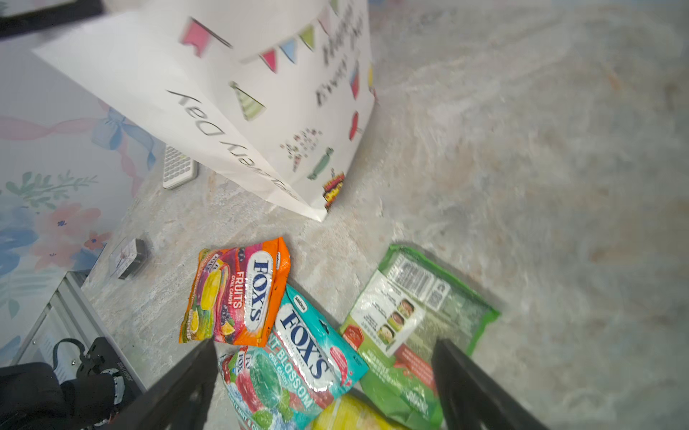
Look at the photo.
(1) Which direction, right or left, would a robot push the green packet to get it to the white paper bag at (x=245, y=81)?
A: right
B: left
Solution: B
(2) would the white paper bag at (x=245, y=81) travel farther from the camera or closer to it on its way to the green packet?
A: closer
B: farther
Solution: B
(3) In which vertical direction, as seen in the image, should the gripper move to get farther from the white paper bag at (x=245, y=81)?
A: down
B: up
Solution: A
